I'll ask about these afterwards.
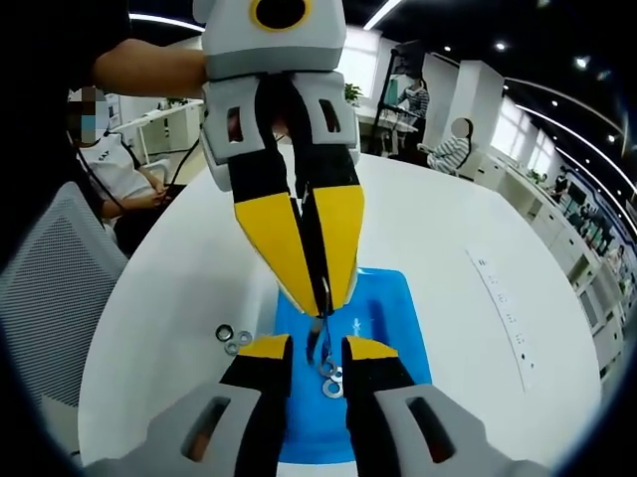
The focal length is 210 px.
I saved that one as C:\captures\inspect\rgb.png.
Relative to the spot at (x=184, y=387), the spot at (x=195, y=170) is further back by 192.6 cm.
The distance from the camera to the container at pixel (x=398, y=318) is 18.5 cm.
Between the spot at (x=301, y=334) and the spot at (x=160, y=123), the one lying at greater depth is the spot at (x=160, y=123).
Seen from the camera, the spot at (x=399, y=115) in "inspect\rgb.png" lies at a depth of 176.7 cm.
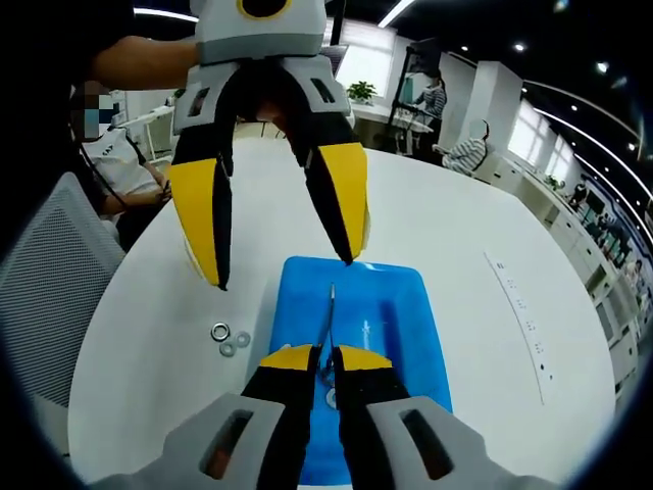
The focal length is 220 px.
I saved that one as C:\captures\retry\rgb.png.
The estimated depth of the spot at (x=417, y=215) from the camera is 36.6 cm.
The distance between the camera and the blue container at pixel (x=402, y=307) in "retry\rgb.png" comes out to 19.3 cm.
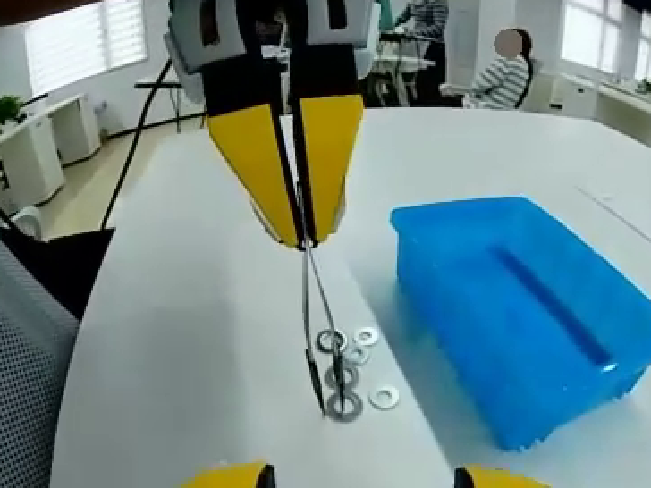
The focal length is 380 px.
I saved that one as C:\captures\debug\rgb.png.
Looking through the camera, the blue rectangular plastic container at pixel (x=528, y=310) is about 23.4 cm away.
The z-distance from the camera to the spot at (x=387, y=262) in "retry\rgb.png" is 26.6 cm.
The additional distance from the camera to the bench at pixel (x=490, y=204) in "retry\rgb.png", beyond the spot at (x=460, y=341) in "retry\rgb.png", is 31.7 cm.
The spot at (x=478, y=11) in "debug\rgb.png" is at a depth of 358.8 cm.
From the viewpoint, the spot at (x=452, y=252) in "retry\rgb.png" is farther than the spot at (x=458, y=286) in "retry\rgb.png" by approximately 5.1 cm.
